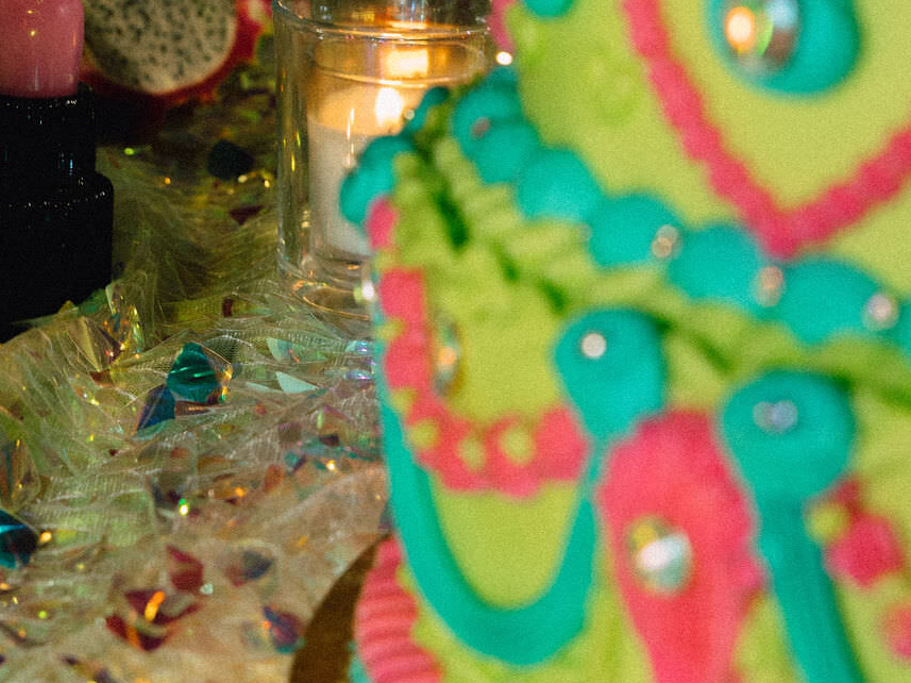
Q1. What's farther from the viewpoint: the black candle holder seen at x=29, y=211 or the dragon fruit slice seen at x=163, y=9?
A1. the dragon fruit slice

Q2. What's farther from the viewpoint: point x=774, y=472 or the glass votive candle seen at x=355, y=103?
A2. the glass votive candle seen at x=355, y=103

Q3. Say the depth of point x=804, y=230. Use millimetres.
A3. about 624 millimetres

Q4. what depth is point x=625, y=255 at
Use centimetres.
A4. about 63.9 centimetres

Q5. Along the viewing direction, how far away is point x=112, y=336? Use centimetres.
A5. about 83.9 centimetres

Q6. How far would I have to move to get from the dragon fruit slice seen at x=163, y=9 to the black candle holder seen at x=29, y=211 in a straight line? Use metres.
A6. about 0.179 metres

